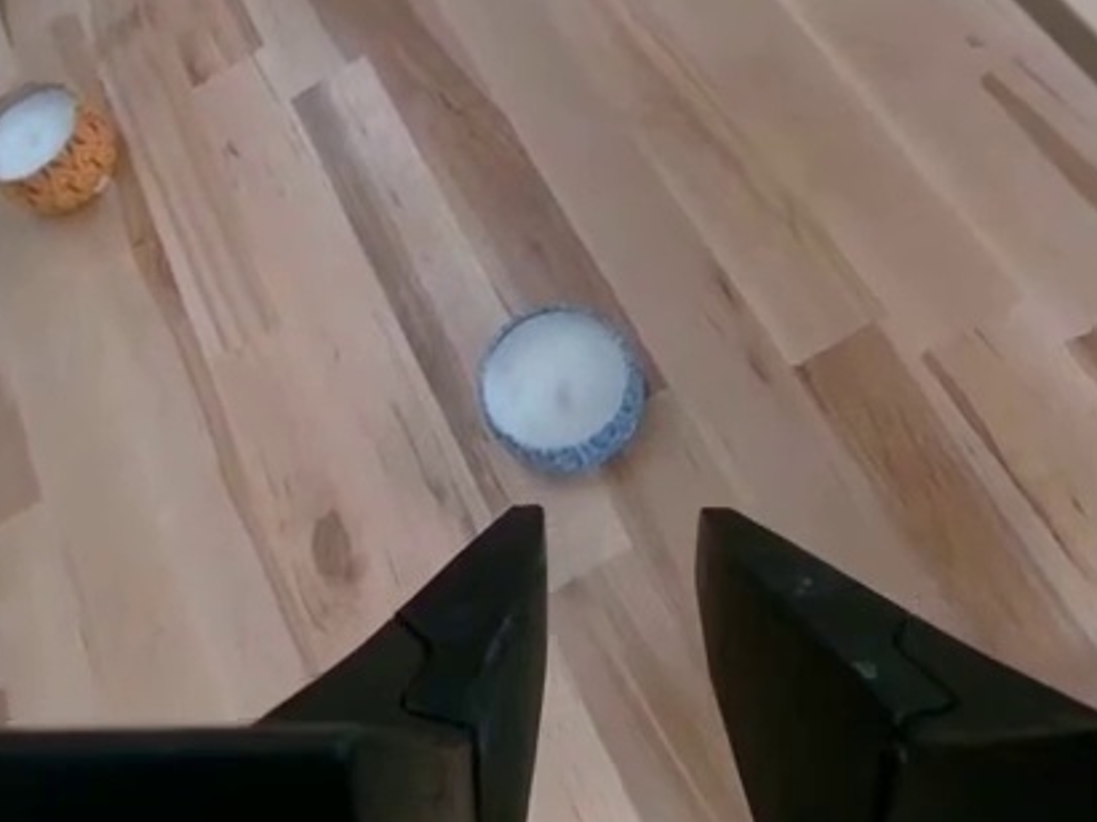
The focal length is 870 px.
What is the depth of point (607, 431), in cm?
31.9
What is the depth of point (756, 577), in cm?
8.2
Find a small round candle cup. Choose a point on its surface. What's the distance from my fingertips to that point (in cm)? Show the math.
Where the fingertips would meet: at (637, 539), depth ≈ 10.9 cm
Small round candle cup: at (46, 150), depth ≈ 41.0 cm
Ahead = object depth − fingertip depth = 41.0 − 10.9 = 30.1 cm
Right of the fingertips ≈ -25.2 cm
Down from the fingertips ≈ -13.4 cm
Total distance = √(ahead² + right² + down²) = √(30.1² + (-25.2)² + (-13.4)²) = 41.5 cm
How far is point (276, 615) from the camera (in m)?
0.35
